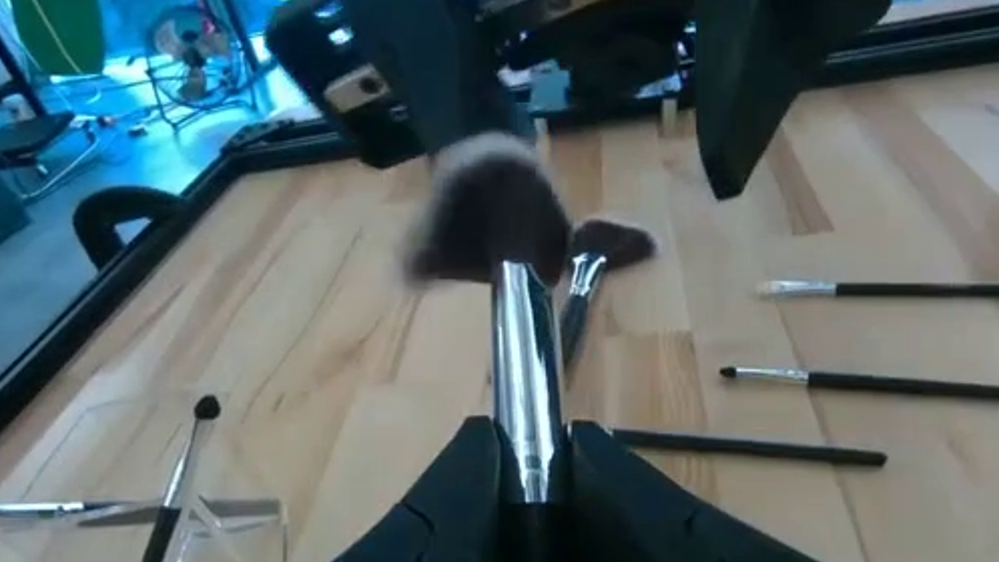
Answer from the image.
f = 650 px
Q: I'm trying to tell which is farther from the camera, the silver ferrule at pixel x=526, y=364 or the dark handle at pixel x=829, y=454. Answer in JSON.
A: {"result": "dark handle"}
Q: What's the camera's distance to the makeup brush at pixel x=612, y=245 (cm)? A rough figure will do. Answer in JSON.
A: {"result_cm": 40}
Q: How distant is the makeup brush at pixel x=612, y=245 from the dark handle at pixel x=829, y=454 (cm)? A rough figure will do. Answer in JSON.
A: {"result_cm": 18}
